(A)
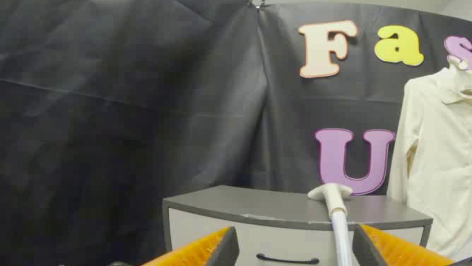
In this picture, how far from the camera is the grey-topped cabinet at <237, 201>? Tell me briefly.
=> Around 0.499 meters.
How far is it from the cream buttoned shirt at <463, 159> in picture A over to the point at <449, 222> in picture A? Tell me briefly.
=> 0.189 meters
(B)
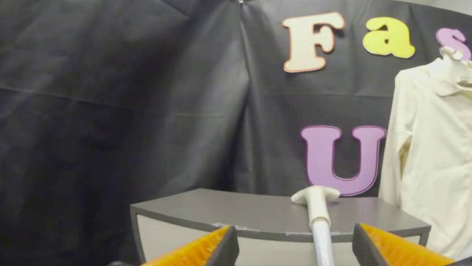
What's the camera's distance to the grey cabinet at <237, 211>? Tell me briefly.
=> Roughly 0.419 meters from the viewpoint.
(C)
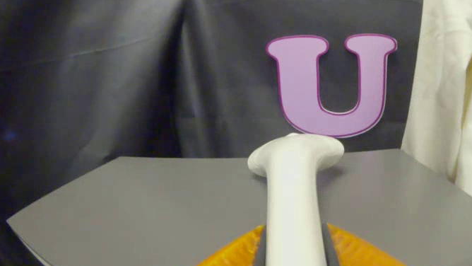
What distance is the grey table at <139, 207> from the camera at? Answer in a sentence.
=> I'd estimate 0.219 meters.
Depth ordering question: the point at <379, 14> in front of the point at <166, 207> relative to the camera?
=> No.
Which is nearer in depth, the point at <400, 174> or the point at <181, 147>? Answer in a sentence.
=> The point at <400, 174> is the nearer one.
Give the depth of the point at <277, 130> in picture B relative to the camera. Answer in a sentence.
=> It's 0.877 meters away.
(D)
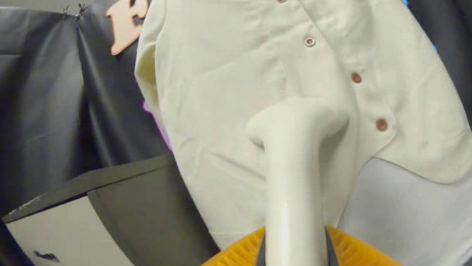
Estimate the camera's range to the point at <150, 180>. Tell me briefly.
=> Close to 0.247 meters.
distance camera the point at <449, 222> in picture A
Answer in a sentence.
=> It's roughly 0.329 meters from the lens.
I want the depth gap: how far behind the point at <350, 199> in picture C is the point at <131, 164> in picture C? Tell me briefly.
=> Close to 0.193 meters.
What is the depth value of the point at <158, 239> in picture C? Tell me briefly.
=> Depth: 0.161 meters.
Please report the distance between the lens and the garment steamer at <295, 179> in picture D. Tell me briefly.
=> 0.138 meters, roughly.
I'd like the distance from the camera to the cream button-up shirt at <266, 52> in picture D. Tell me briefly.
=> 0.286 meters or so.
